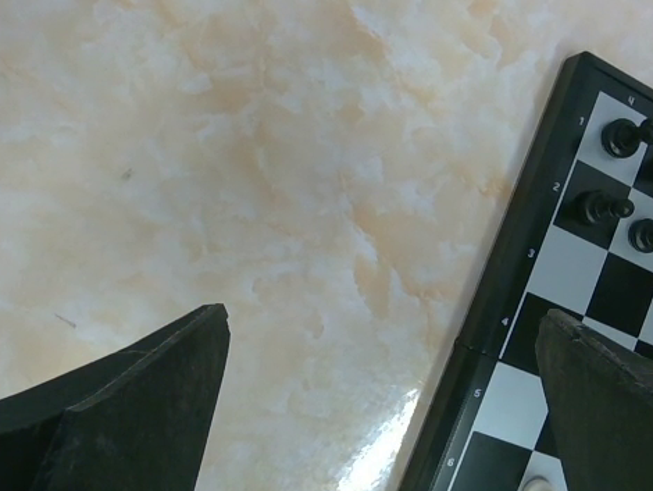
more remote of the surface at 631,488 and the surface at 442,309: the surface at 442,309
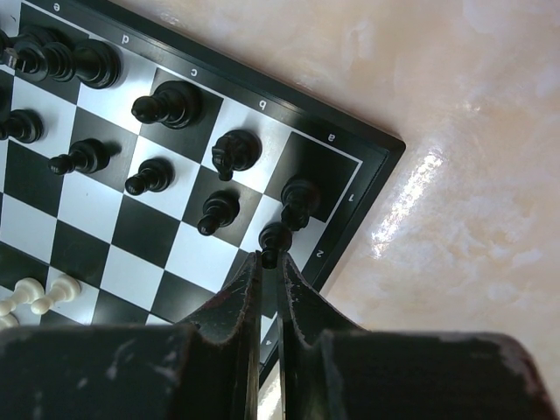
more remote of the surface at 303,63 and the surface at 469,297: the surface at 469,297
